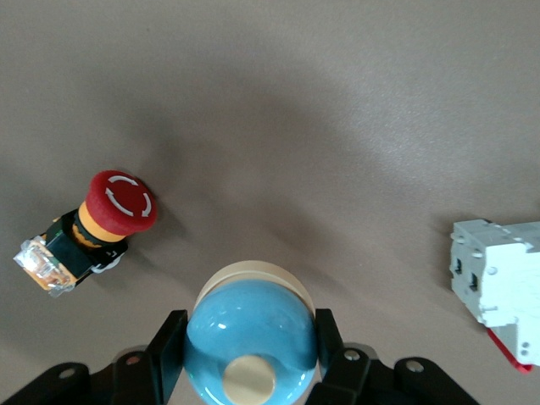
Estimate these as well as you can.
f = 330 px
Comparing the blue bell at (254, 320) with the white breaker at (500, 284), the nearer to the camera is the blue bell.
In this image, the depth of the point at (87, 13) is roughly 16.8 cm.
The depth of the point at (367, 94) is 16.5 cm.
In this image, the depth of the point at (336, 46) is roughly 16.0 cm.
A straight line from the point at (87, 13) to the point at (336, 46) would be 12.8 cm long.
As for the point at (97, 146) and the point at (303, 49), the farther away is the point at (97, 146).
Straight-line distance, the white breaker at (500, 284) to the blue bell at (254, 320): 11.5 cm.
